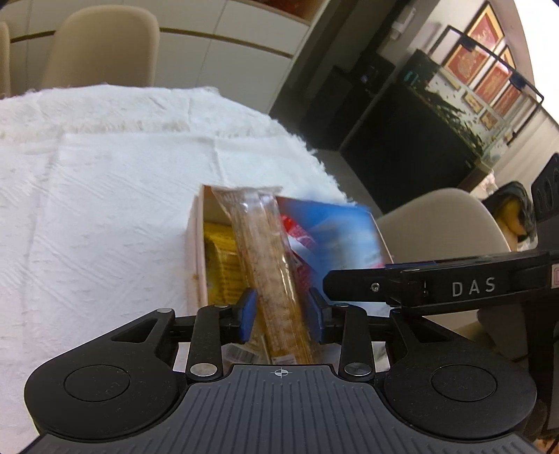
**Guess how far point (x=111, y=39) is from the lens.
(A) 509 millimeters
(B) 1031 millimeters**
A

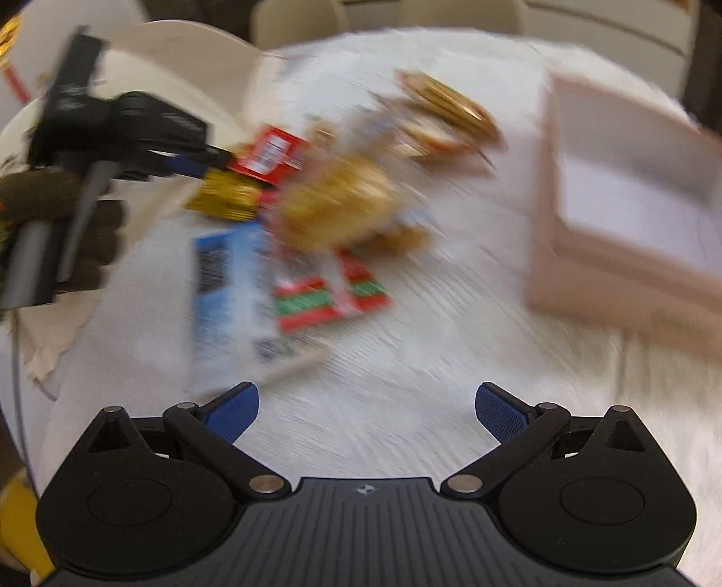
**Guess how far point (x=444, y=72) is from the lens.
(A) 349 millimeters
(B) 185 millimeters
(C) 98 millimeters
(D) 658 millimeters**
A

